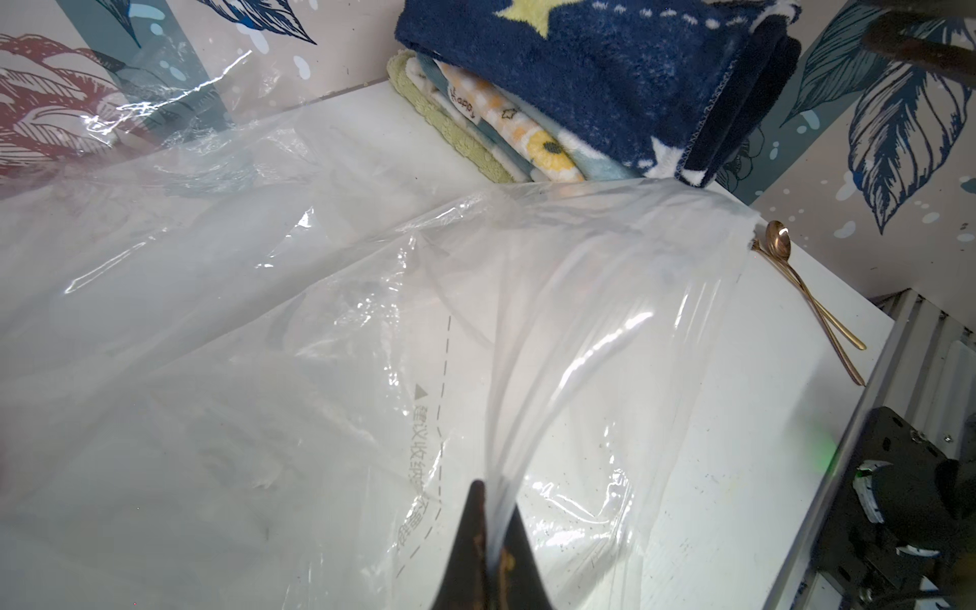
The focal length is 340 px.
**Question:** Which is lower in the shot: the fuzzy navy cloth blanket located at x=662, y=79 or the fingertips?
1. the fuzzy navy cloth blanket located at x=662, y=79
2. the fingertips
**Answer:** 2. the fingertips

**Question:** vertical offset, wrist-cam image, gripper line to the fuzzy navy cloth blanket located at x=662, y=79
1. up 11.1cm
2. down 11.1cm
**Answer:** 1. up 11.1cm

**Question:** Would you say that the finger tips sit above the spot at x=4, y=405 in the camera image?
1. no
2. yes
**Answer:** 1. no

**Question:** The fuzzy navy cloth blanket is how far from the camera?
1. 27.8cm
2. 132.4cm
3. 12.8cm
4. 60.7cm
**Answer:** 1. 27.8cm

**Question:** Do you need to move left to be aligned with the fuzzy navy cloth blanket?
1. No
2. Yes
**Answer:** 1. No

